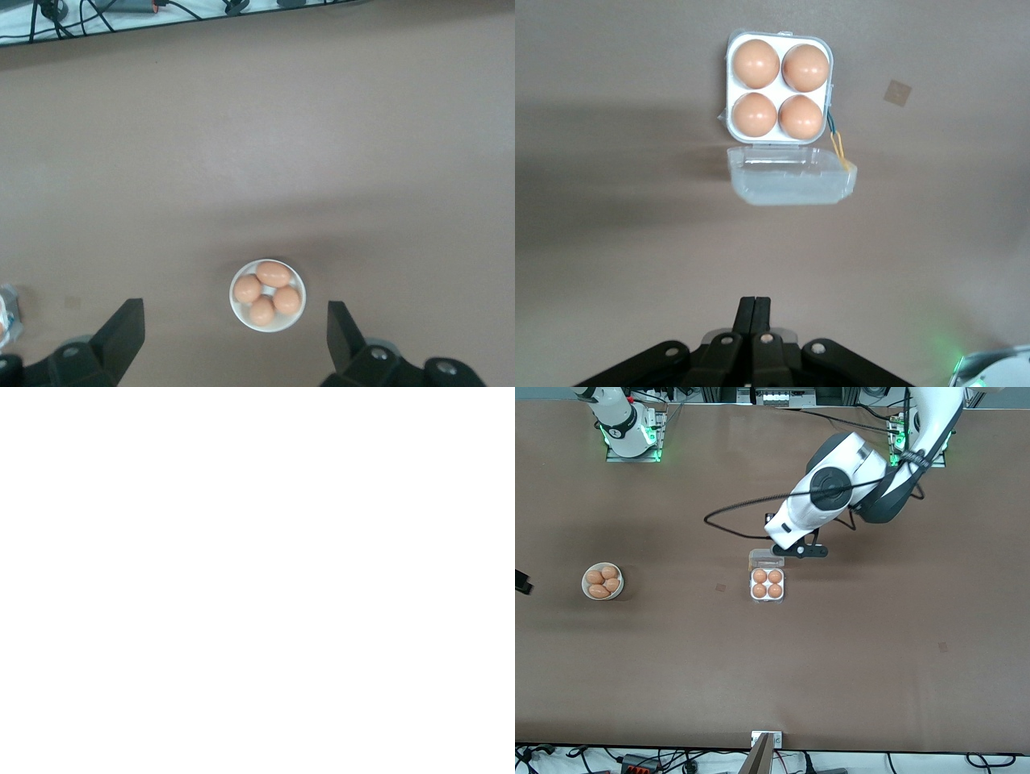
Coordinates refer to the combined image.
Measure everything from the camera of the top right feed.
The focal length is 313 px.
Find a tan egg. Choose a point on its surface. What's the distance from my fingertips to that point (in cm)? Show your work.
Where the fingertips would meet: pixel (755, 314), depth: about 16.4 cm
Tan egg: pixel (756, 63), depth: about 26.6 cm
Ahead = object depth - fingertip depth = 26.6 - 16.4 = 10.2 cm
Right of the fingertips: about -0.6 cm
Down from the fingertips: about -17.7 cm
Total distance = sqrt(ahead^2 + right^2 + down^2) = sqrt(10.2^2 + (-0.6)^2 + (-17.7)^2) = 20.4 cm
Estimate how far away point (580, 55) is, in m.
0.282
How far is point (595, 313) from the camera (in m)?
0.397
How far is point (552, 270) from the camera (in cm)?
36.2
